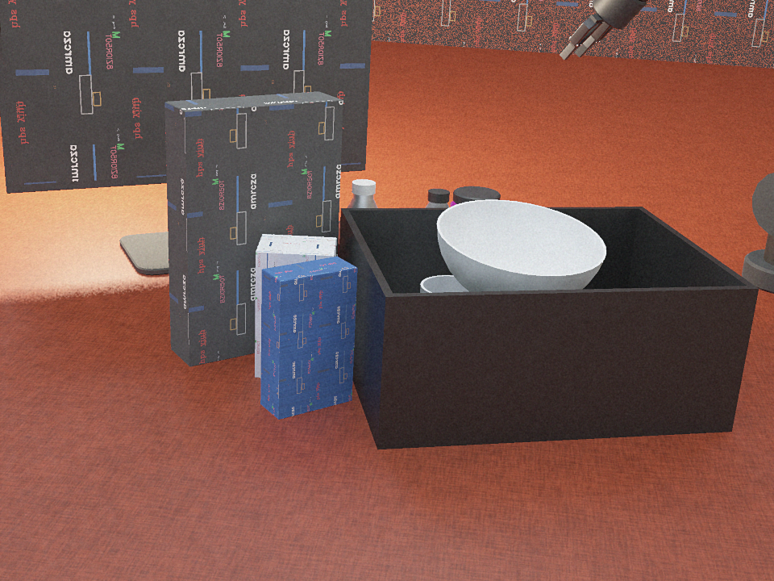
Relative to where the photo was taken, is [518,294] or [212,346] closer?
[518,294]

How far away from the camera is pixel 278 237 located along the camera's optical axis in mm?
1227

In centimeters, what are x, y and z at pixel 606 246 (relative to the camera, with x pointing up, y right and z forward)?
(5.8, 28.9, 138.2)

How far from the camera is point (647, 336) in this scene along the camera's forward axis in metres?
1.102

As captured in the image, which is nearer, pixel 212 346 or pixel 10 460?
pixel 10 460

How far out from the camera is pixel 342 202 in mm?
1930

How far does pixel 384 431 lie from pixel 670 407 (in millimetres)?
315

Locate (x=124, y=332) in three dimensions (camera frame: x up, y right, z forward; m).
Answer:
(-0.054, -0.333, 1.335)

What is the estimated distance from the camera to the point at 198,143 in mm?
1163

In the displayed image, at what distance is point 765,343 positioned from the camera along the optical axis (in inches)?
55.48

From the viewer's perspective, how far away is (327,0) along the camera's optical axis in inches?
62.12

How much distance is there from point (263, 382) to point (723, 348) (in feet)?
1.635

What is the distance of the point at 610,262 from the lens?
4.566 feet

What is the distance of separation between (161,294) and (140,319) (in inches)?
3.64

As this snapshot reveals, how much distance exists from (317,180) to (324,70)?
0.406m

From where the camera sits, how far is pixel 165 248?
161.3 cm

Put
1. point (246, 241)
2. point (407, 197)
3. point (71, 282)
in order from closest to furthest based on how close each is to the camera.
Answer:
1. point (246, 241)
2. point (71, 282)
3. point (407, 197)
